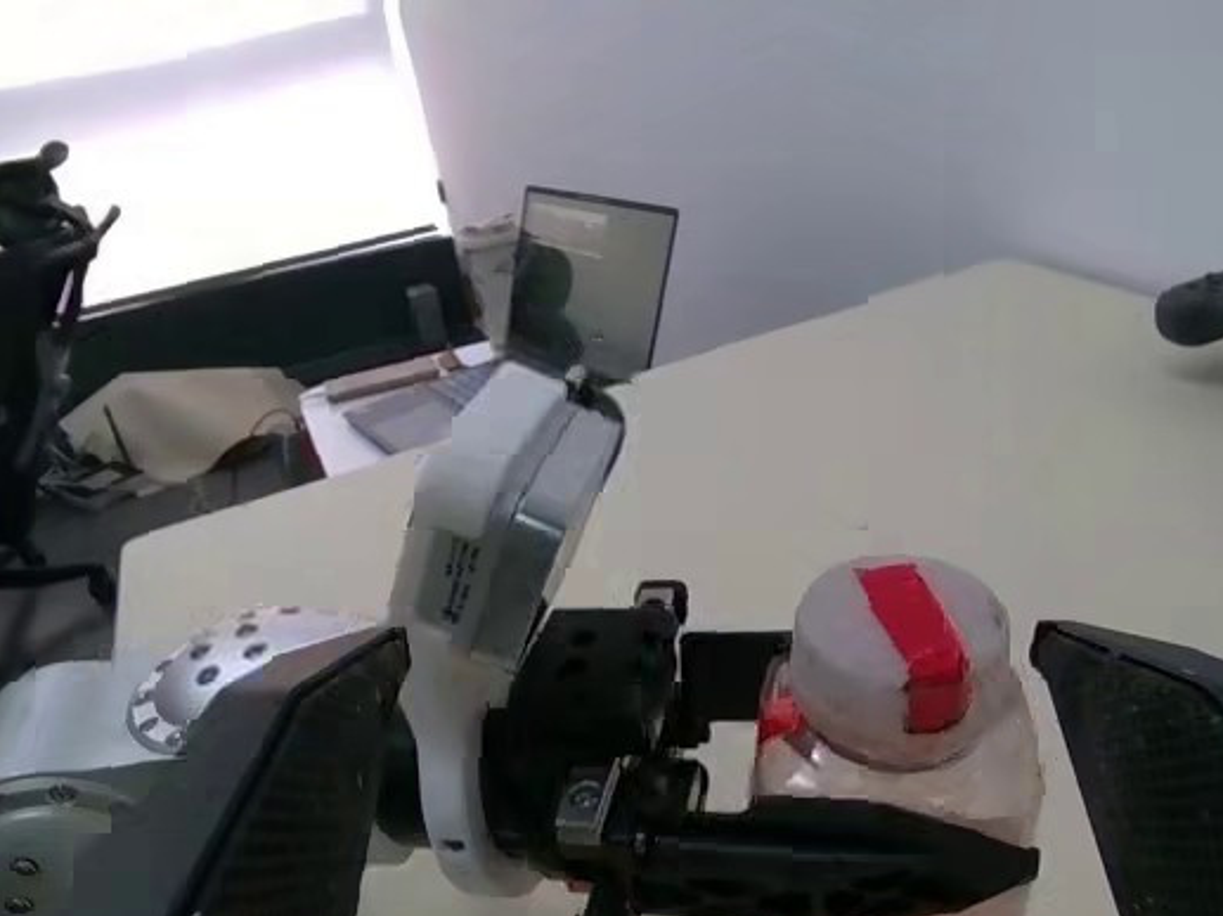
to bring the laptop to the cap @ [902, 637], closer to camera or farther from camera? closer
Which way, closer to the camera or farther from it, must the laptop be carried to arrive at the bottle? closer
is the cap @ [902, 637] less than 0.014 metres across nope
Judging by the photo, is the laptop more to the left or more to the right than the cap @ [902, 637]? left
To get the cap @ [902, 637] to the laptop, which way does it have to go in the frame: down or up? up
